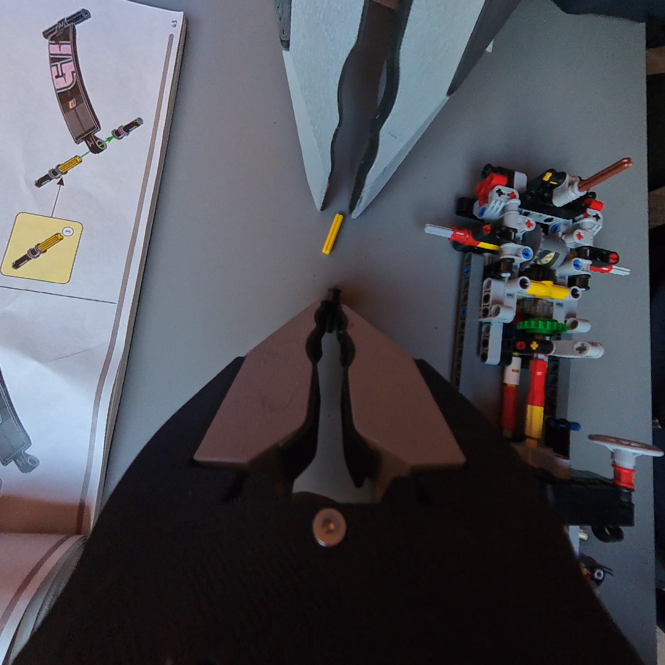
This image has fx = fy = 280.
**Question:** Given pixel <520, 377> and pixel <192, 324>, return the one closer to the camera. Tell me briefly.
**Answer:** Pixel <192, 324> is closer to the camera.

**Question:** Given pixel <397, 60> and pixel <618, 247>, return the one closer to the camera. Tell me briefly.
**Answer:** Pixel <397, 60> is closer to the camera.

**Question:** Given pixel <600, 283> and pixel <74, 230>, return the one closer to the camera. Tell me briefly.
**Answer:** Pixel <74, 230> is closer to the camera.

**Question:** Say the depth of pixel <396, 99>. Tell me briefly.
**Answer:** Approximately 11.1 centimetres.

**Question:** Estimate the distance that separates pixel <618, 247> and pixel <74, 230>. Tell me briefly.
**Answer:** Roughly 32.5 centimetres.

